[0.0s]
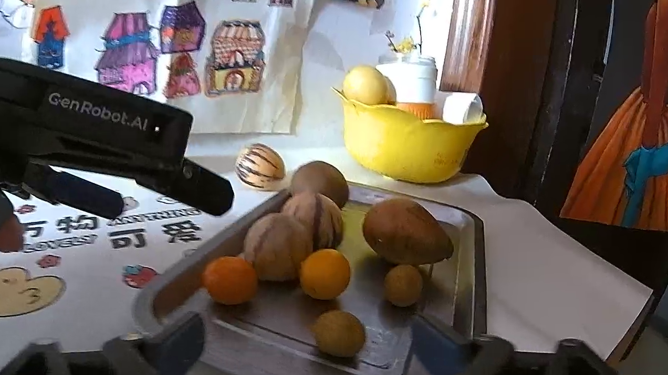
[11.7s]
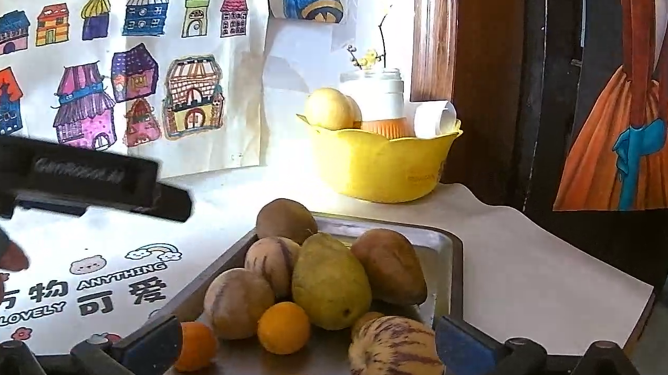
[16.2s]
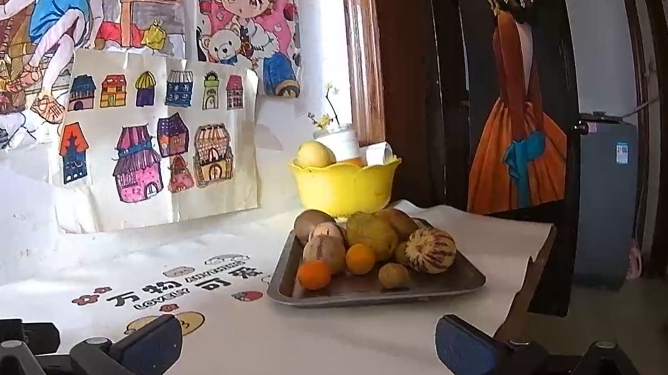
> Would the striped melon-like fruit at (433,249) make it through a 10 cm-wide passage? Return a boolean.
True
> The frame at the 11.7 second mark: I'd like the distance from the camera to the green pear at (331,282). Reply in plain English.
The camera is 25.3 cm from the green pear at (331,282).
